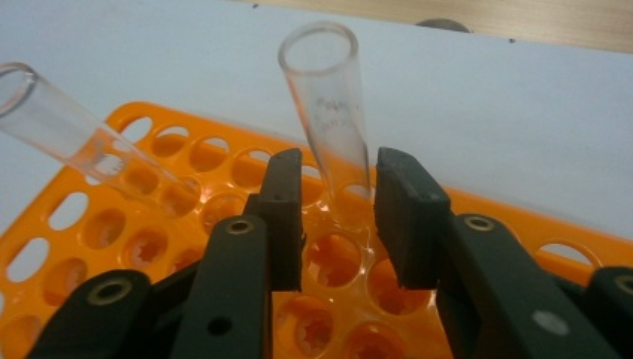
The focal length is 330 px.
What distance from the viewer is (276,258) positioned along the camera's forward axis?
0.08 metres

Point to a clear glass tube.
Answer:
(333, 112)

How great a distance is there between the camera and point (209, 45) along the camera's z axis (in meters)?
0.26

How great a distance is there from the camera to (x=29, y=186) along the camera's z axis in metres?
0.21

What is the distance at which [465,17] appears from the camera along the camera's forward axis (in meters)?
0.27

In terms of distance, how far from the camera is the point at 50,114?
7.3 cm

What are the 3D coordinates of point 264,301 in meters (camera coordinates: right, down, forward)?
(-0.008, 0.019, 0.052)

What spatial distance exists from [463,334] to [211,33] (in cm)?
28.0

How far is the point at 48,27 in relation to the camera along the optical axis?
0.31m

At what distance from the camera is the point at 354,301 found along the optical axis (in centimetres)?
10.2

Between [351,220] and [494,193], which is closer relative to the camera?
[351,220]

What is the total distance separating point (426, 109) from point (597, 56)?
11.3 centimetres

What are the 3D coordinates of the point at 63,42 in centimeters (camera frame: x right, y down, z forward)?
(-23.1, -12.5, 29.4)

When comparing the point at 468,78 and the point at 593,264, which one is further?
the point at 468,78

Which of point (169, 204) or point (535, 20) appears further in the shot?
point (535, 20)

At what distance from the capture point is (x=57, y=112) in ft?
0.25

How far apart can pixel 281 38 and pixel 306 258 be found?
19.8 cm

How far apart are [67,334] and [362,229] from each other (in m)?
0.08
